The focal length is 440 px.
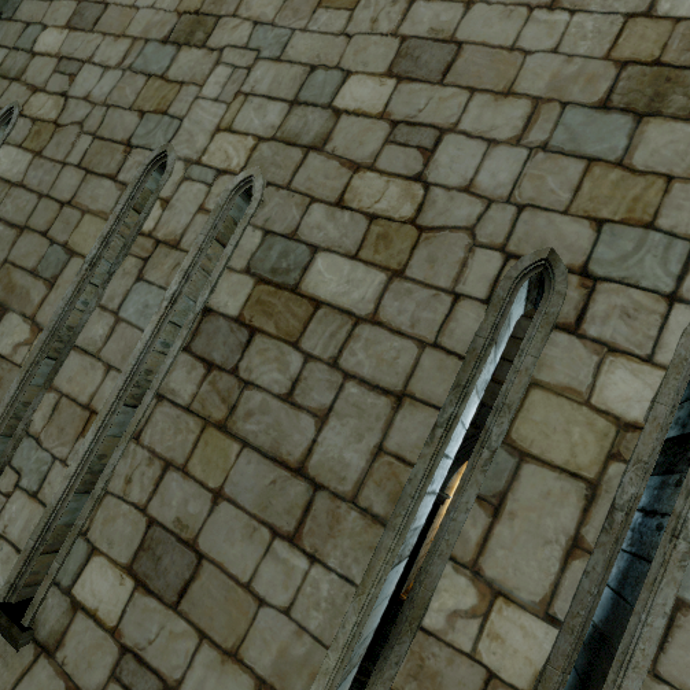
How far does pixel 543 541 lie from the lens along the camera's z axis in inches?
83.6

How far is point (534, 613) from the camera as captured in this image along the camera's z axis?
2.04 meters

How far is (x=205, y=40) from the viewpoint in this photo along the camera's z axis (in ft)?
13.8

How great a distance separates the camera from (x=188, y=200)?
12.0 ft

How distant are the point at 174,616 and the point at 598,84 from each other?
13.9 ft

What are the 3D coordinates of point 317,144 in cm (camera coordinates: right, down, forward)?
(-20, -148, 338)

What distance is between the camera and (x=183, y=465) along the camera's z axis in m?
2.93

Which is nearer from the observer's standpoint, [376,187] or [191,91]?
[376,187]

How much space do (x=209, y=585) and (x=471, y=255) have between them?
2.57 metres

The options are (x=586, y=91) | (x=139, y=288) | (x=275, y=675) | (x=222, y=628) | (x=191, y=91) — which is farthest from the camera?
(x=191, y=91)

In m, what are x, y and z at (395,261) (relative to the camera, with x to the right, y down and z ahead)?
(0.34, -0.54, 2.88)

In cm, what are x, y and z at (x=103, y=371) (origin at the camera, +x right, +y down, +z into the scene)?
(-181, 21, 338)

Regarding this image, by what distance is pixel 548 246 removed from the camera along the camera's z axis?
2.59m

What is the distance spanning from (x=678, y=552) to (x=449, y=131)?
2783 millimetres

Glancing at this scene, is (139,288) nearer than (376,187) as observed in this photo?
No

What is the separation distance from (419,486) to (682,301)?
1719 millimetres

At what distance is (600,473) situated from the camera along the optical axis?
2.14 metres

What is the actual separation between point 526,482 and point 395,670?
3.85ft

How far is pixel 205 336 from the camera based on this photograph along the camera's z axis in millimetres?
3185

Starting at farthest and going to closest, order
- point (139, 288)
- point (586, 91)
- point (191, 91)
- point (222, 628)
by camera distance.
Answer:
point (191, 91) > point (139, 288) > point (586, 91) > point (222, 628)

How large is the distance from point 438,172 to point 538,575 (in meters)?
2.48

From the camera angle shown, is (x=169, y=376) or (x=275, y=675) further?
(x=169, y=376)

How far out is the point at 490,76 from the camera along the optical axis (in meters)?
3.08
